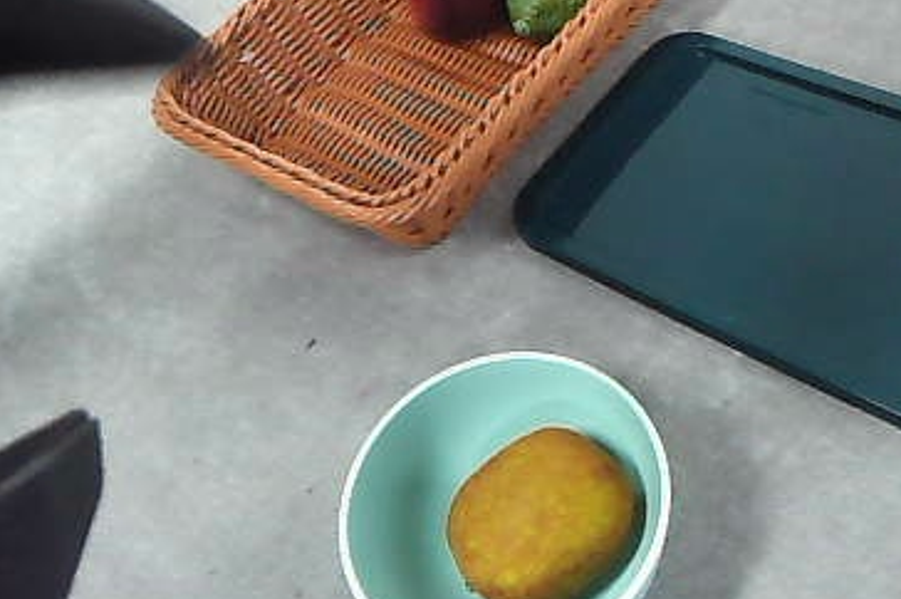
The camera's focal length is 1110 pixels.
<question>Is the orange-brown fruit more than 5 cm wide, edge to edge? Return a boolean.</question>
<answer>true</answer>
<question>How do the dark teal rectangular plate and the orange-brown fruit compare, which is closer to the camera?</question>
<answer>orange-brown fruit</answer>
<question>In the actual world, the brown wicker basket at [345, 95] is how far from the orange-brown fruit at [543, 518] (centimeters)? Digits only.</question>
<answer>30.2</answer>
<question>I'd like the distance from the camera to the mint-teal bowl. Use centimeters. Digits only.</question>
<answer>44.3</answer>
